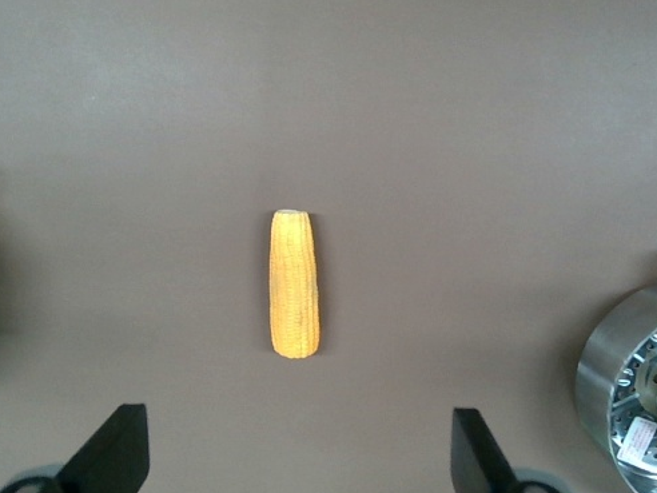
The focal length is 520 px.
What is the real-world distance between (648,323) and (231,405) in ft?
1.454

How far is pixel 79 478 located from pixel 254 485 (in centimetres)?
54.4

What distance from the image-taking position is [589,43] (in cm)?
51.0

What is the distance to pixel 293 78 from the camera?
0.530 metres

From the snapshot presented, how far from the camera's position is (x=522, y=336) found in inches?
22.19

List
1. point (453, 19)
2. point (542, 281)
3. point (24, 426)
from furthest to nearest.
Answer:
point (24, 426) > point (542, 281) > point (453, 19)

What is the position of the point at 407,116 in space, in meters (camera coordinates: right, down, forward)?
(0.082, -0.134, 0.531)

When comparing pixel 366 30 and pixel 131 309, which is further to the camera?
pixel 131 309

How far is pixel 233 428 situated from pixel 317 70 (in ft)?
1.337

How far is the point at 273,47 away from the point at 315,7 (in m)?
0.059

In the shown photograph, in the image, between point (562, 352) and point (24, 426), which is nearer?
point (562, 352)

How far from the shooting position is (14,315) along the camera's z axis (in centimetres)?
58.8

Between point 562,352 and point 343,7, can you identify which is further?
point 562,352

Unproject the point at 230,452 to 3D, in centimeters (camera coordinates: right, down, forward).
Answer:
(-11.3, 23.7, 60.4)

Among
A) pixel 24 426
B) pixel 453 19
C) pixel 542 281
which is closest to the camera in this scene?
pixel 453 19

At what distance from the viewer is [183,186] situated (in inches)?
21.82

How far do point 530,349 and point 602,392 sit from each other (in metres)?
0.083

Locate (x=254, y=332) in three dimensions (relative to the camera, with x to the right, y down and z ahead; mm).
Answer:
(-82, 94, 578)

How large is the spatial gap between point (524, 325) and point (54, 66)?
0.573 meters

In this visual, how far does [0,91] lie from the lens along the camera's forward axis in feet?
1.793

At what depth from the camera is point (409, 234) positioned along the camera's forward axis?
21.70 inches

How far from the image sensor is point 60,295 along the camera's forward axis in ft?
1.908

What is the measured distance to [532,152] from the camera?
531 millimetres
